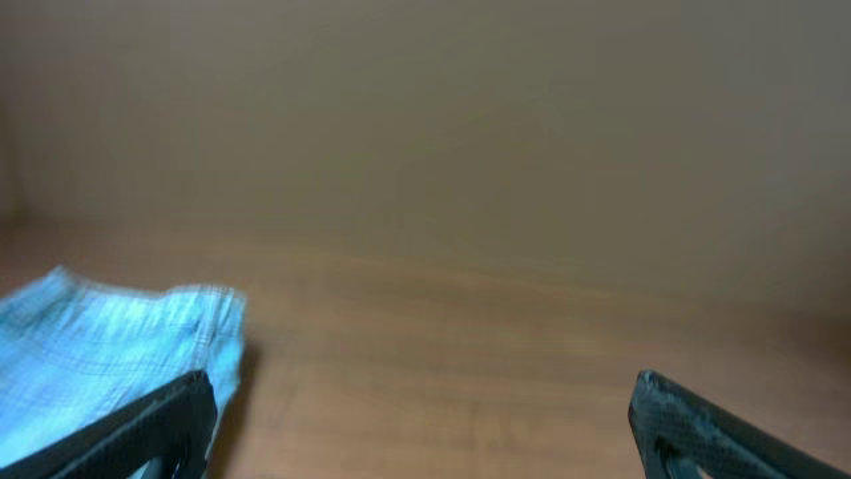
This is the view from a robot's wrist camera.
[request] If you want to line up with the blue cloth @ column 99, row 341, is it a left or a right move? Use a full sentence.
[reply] With the gripper as reference, the blue cloth sits to the left.
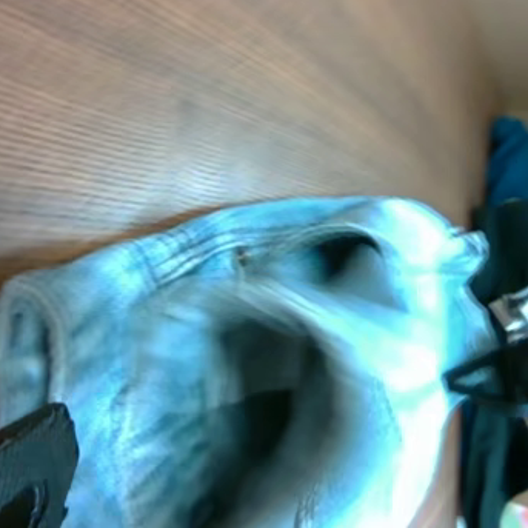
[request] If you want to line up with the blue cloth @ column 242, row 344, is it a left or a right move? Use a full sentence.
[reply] With the gripper as reference, the blue cloth @ column 242, row 344 sits to the left.
